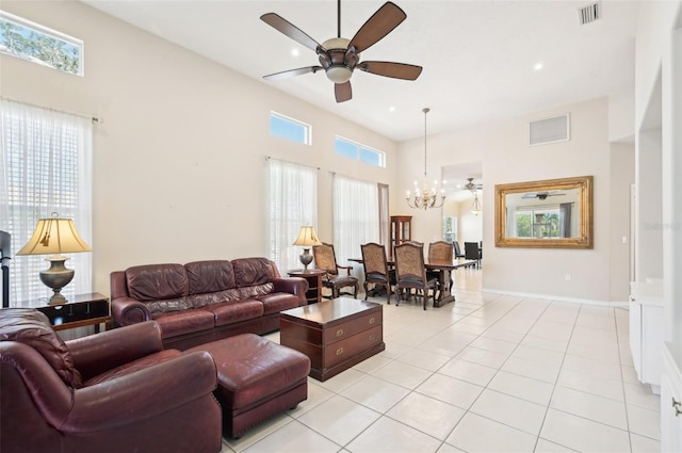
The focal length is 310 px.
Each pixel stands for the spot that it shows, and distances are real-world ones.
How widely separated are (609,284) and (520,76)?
12.7 feet

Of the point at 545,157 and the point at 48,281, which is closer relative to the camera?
the point at 48,281

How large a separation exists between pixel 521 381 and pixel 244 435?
2.33 metres

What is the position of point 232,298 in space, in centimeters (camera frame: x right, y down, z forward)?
(-137, 92, 393)

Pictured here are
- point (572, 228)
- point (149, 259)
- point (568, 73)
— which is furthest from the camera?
point (572, 228)

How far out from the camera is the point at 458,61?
4270 millimetres

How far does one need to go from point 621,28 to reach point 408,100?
9.37 feet

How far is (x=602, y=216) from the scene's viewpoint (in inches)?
216

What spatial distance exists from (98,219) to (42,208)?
0.45 m

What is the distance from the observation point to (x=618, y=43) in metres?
3.85

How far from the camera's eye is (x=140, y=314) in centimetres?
298

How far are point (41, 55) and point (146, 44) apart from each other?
1.05 m

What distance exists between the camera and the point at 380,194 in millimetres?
7836

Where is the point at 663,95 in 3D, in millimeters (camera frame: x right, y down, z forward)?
(1912, -777, 1838)

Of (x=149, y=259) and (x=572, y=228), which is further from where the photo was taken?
(x=572, y=228)

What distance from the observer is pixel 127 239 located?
11.6 feet

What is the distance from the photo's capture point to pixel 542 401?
2398 mm

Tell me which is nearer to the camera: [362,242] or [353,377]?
[353,377]

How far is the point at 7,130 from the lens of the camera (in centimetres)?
279

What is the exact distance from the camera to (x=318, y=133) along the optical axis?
596 cm

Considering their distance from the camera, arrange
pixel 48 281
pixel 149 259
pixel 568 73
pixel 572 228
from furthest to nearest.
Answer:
1. pixel 572 228
2. pixel 568 73
3. pixel 149 259
4. pixel 48 281

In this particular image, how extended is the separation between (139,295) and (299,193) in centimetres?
292

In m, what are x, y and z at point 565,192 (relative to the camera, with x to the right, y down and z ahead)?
(4.21, -0.64, 5.82)
